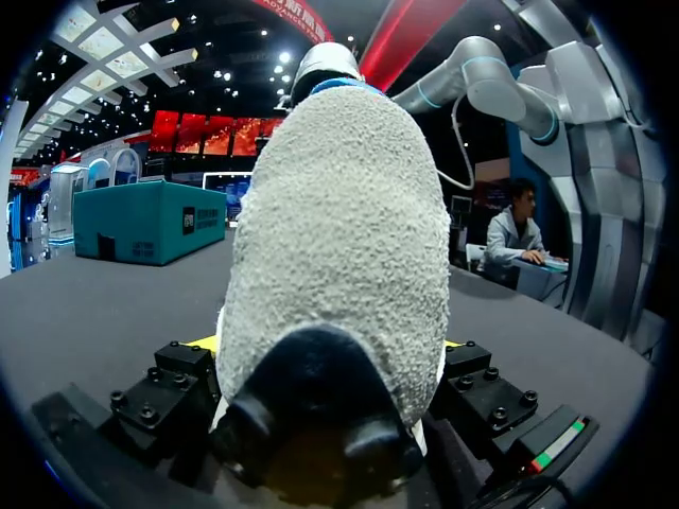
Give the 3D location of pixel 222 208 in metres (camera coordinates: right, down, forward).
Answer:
(-0.319, -0.132, 0.588)

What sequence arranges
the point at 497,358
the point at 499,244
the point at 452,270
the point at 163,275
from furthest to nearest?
the point at 499,244
the point at 452,270
the point at 163,275
the point at 497,358

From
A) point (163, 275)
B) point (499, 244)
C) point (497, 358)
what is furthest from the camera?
point (499, 244)

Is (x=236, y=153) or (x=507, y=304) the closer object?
(x=507, y=304)

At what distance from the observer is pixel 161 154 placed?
3875 mm

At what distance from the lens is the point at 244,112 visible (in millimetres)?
4301

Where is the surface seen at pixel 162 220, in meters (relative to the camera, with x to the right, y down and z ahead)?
(-0.276, -0.055, 0.287)

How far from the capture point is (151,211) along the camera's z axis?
27.4 cm

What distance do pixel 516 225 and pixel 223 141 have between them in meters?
5.635

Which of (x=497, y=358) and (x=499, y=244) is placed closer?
(x=497, y=358)

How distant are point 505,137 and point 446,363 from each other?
4.730 m

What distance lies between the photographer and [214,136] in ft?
14.098

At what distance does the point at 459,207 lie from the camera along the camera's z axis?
2132 millimetres

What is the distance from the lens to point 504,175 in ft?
9.697

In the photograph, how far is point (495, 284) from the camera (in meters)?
0.344

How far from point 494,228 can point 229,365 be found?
5.472 feet

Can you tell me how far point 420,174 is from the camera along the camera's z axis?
0.197ft

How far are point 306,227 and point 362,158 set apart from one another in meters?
0.025

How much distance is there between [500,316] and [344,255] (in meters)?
0.267

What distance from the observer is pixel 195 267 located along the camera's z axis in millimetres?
319

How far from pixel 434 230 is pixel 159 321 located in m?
0.211

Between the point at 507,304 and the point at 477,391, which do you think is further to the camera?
the point at 507,304

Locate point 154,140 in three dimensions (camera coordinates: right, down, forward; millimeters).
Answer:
(-4366, -2784, 3672)
